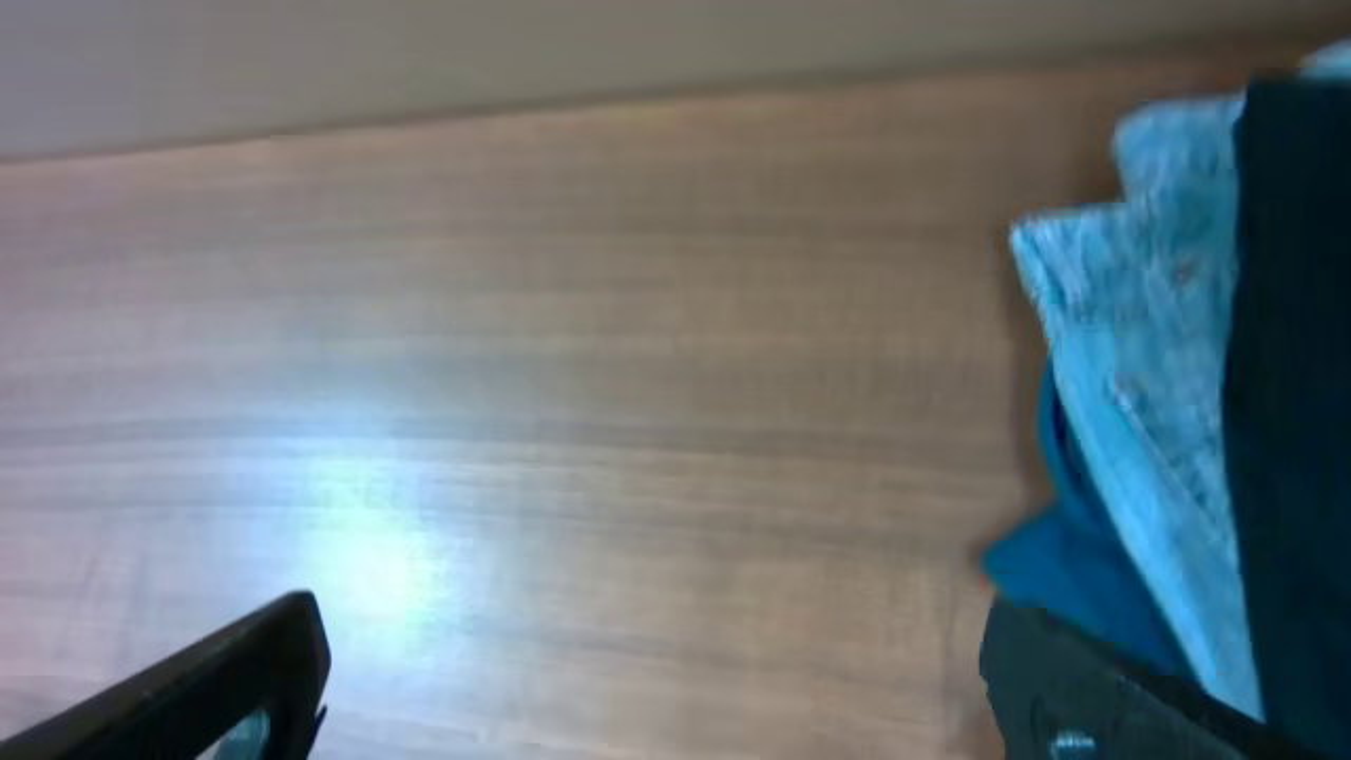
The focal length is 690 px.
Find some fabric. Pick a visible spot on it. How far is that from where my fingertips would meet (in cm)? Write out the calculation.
Where the fingertips would meet: pixel (667, 629), depth ≈ 9.5 cm
Fabric: pixel (1058, 566), depth ≈ 28.7 cm
Forward = object depth − fingertip depth = 28.7 − 9.5 = 19.2 cm
Right of the fingertips ≈ 16.5 cm
Down from the fingertips ≈ 4.5 cm
Total distance = √(forward² + right² + down²) = √(19.2² + 16.5² + 4.5²) = 25.7 cm
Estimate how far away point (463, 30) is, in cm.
40.1
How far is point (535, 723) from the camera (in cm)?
32.3
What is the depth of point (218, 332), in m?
0.451
